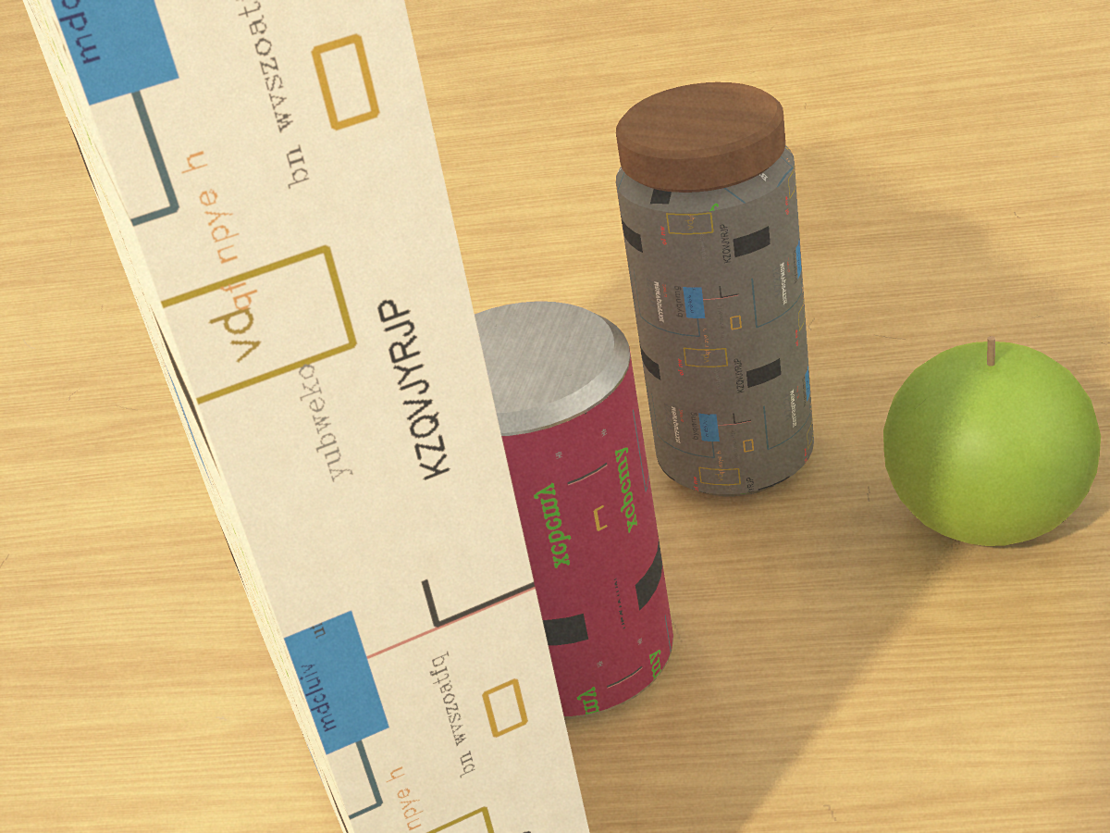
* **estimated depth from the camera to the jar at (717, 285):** 19.4 in
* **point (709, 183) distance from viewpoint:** 18.6 in
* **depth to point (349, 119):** 9.6 in
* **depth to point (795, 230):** 19.7 in
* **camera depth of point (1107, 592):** 19.0 in
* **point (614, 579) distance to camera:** 17.4 in
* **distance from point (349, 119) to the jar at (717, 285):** 10.4 in
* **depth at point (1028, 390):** 18.6 in
